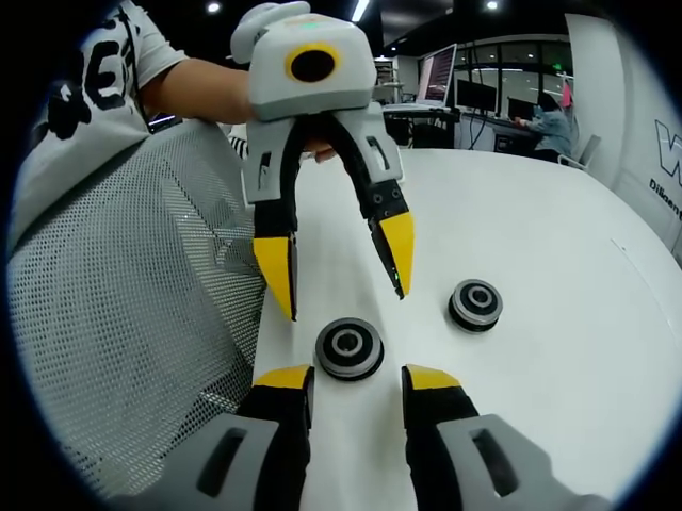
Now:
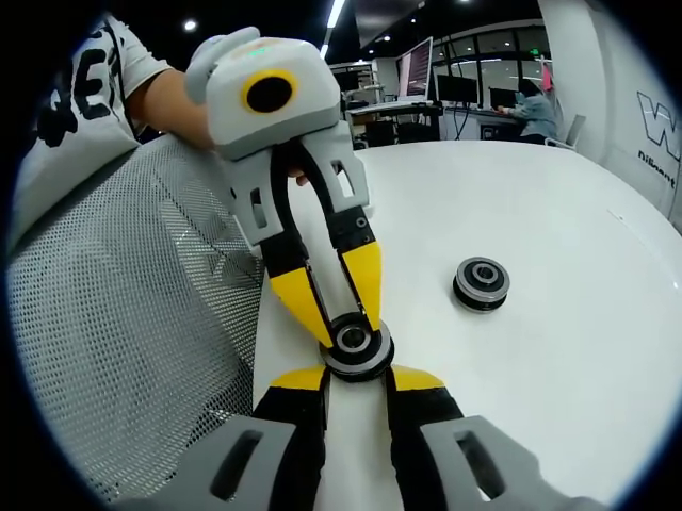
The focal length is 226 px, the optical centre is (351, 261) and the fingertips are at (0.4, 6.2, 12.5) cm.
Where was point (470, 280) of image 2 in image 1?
[465, 302]
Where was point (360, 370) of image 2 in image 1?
[352, 372]
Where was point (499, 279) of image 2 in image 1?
[492, 303]
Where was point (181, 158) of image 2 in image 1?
[194, 146]
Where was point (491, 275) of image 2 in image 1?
[486, 299]
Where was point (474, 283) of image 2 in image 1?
[469, 306]
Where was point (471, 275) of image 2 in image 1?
[466, 297]
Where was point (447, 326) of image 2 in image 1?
[441, 341]
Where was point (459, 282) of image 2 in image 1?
[455, 303]
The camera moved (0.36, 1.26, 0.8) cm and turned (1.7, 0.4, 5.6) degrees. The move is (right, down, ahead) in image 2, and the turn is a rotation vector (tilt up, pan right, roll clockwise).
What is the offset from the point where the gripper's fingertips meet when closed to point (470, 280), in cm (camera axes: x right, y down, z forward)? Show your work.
Match in image 1: (465, 302)
Lens distortion: too large to triangulate
Estimated depth ≈ 13.9 cm
Right of the camera ≈ 8.1 cm
Down from the camera ≈ 1.3 cm
Offset = (right, down, depth) - fingertips = (8.1, 1.3, 13.9) - (0.4, 6.2, 12.5) = (7.7, -4.9, 1.4) cm
Between the fingers? no
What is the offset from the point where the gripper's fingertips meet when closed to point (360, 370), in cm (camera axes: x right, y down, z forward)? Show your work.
Match in image 1: (352, 372)
Lens distortion: too large to triangulate
Estimated depth ≈ 11.1 cm
Right of the camera ≈ 0.5 cm
Down from the camera ≈ 5.8 cm
Offset = (right, down, depth) - fingertips = (0.5, 5.8, 11.1) - (0.4, 6.2, 12.5) = (0.1, -0.4, -1.4) cm
Between the fingers? yes
